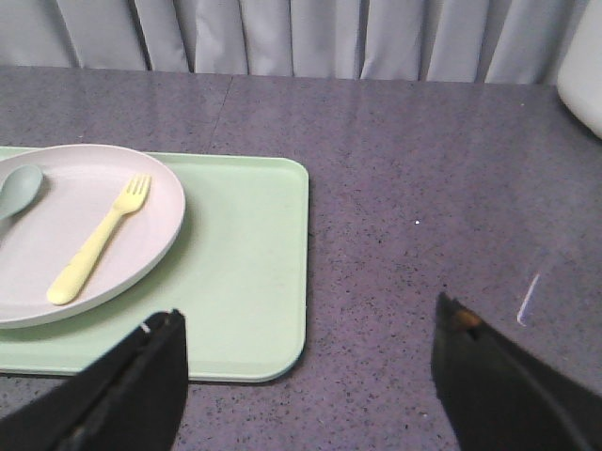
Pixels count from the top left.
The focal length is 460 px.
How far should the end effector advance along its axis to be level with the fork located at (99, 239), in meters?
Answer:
0.284 m
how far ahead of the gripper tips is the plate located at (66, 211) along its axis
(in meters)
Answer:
0.319 m
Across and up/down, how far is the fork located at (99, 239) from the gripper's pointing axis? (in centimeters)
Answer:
18.3 cm to the left, 9.6 cm down
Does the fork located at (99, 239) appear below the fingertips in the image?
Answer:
no
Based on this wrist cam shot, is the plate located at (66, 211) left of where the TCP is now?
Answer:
yes
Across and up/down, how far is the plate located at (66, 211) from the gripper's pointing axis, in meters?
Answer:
0.227 m to the left, 0.083 m down
